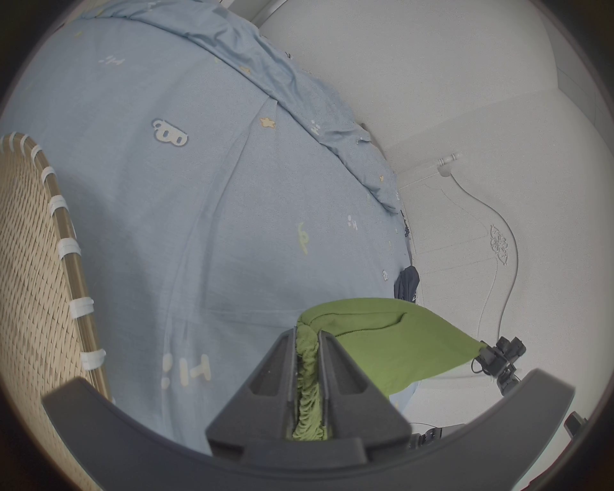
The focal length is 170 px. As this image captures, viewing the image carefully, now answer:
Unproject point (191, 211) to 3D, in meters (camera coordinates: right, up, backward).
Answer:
(-0.119, 0.036, -0.148)

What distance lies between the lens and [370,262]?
44.4 cm

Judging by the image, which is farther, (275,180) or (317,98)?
(317,98)

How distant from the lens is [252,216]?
8.04 inches

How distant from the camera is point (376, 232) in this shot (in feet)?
1.81

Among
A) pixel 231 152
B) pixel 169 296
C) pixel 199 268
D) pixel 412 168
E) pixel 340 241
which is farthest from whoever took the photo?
pixel 412 168

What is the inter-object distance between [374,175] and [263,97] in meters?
0.48

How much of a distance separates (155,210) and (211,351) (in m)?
0.14

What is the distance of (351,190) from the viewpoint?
48.0 cm

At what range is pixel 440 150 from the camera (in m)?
1.01

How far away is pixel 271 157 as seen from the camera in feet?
0.84

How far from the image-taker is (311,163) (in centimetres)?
34.8

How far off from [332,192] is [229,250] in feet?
0.94

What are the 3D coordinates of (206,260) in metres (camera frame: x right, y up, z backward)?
(-0.100, -0.014, -0.150)

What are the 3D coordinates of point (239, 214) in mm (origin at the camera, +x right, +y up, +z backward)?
(-82, 37, -190)

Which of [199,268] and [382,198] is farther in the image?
[382,198]

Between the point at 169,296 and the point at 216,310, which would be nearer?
the point at 169,296

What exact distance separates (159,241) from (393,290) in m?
0.64

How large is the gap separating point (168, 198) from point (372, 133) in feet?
5.59

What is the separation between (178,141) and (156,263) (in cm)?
14.5

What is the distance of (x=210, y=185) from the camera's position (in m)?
0.17

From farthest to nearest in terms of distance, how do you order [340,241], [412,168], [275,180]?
[412,168] → [340,241] → [275,180]

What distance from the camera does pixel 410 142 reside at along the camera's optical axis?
125.3 cm
